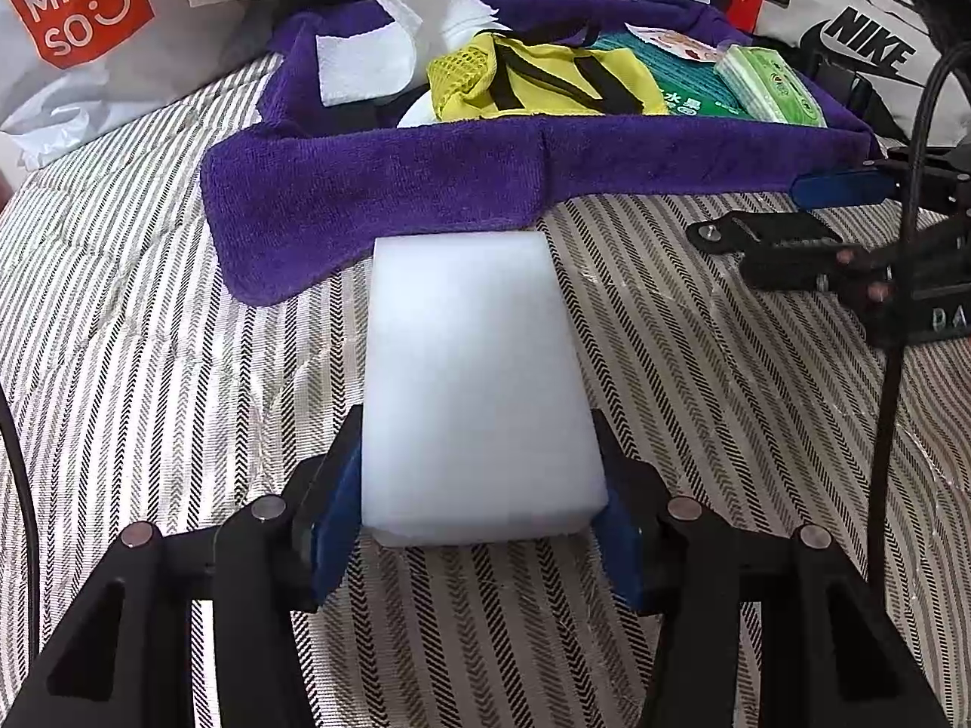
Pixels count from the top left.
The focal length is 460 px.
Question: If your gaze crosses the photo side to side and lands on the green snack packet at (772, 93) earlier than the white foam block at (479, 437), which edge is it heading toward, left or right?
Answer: Left

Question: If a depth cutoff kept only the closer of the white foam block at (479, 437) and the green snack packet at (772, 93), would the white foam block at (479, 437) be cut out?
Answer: No

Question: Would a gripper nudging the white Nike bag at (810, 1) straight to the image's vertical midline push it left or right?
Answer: Left

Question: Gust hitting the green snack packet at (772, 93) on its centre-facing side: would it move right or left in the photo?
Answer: Right

